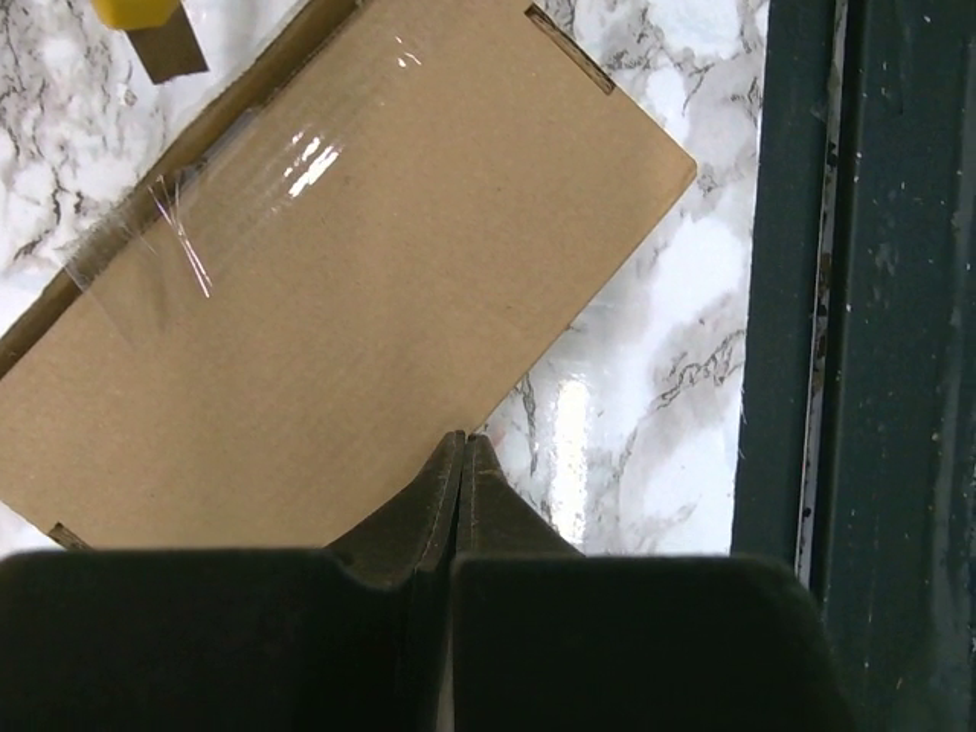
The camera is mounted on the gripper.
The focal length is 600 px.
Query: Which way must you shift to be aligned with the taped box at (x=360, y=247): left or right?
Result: left
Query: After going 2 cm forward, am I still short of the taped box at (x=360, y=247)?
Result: yes
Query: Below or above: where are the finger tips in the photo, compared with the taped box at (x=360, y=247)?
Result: below
